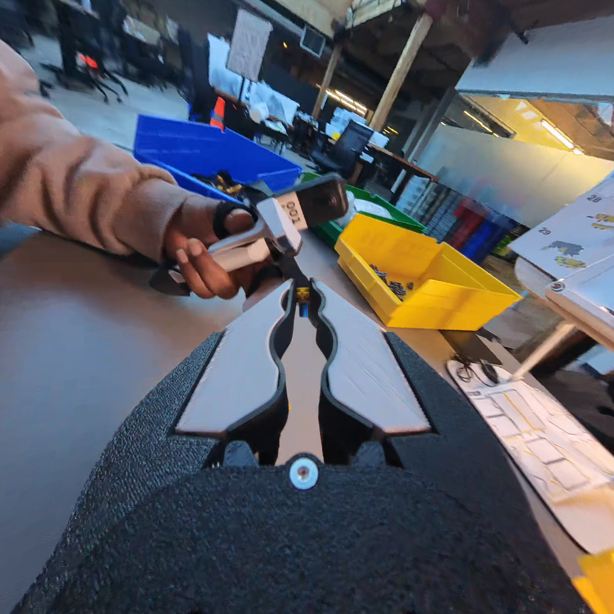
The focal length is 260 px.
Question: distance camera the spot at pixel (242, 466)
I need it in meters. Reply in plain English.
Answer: In camera coordinates, the spot at pixel (242, 466) has a depth of 0.05m.

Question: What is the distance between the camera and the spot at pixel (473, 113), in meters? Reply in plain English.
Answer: From the lens, the spot at pixel (473, 113) is about 4.89m away.

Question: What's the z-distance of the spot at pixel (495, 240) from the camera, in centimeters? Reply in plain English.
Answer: Seen from the camera, the spot at pixel (495, 240) lies at a depth of 444cm.

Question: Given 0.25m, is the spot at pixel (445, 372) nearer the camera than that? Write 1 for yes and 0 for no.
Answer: 0

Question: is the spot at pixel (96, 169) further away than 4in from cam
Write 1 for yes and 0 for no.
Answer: 1

